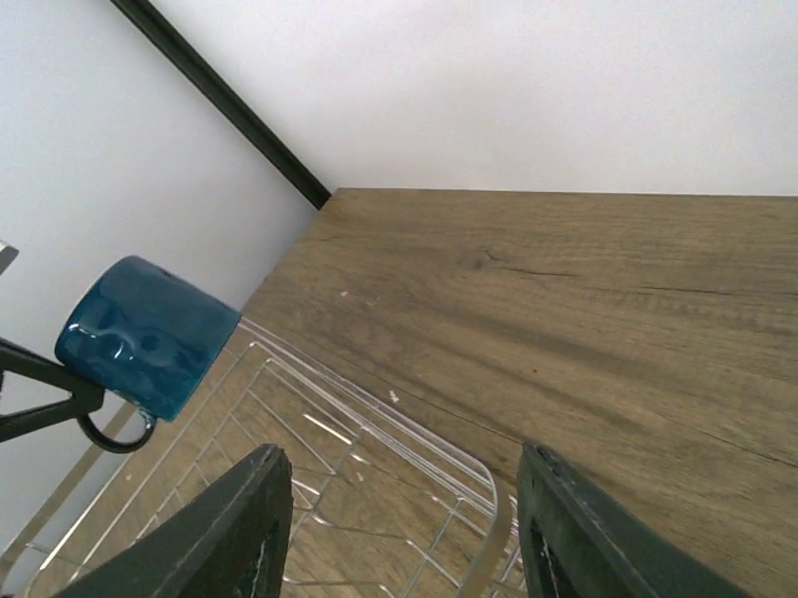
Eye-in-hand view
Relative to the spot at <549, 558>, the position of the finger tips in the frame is higher.
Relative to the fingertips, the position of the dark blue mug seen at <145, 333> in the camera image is higher.
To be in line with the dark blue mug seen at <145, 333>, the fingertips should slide 157 mm to the left.
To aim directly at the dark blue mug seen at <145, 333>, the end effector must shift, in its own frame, down.
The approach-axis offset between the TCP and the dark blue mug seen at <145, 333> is 184 mm.
